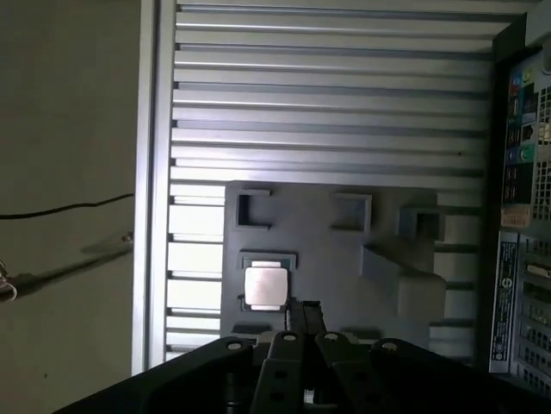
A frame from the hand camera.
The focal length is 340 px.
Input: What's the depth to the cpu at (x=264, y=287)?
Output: 336 mm
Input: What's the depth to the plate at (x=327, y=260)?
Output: 350 mm
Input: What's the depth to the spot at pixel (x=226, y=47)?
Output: 351 mm
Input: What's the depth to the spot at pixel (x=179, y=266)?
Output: 359 mm
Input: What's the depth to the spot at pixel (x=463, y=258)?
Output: 354 mm
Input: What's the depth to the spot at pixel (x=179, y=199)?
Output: 358 mm
